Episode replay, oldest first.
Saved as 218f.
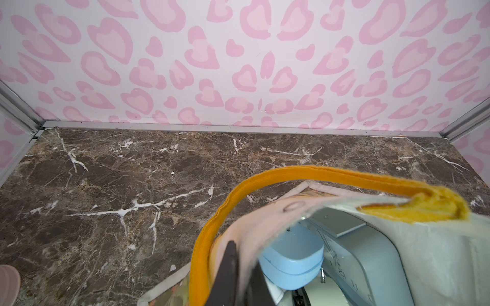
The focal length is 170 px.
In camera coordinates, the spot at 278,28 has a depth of 0.316 m.
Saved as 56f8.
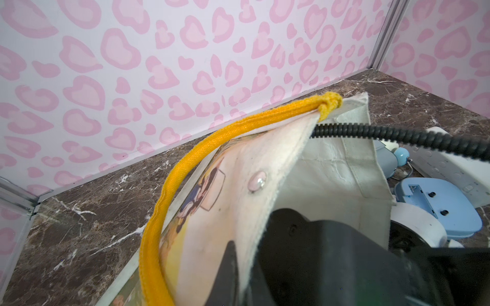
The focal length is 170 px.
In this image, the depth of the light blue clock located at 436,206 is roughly 0.278 m.
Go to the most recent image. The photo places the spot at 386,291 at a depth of 0.070 m.
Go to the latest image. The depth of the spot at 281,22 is 0.450 m.
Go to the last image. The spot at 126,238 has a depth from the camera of 0.355 m.
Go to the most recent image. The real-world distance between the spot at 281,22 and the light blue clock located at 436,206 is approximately 0.489 m.
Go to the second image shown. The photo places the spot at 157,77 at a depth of 0.418 m.
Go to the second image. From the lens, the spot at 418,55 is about 0.550 m away.
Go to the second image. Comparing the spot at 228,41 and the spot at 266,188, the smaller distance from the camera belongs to the spot at 266,188.
